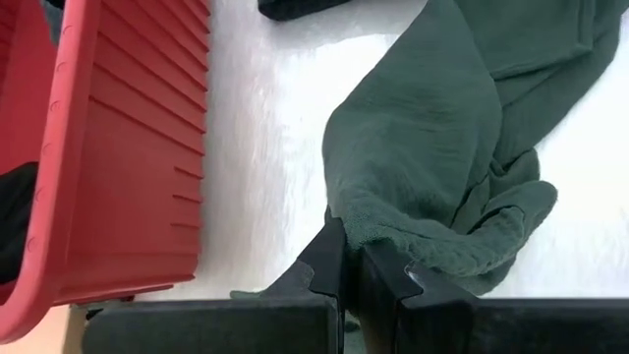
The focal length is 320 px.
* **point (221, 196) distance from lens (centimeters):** 41.3
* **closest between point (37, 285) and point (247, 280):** point (37, 285)
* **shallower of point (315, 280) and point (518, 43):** point (315, 280)
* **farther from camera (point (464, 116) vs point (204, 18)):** point (204, 18)
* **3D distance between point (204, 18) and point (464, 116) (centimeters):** 39.4
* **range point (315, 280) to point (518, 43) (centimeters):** 35.3
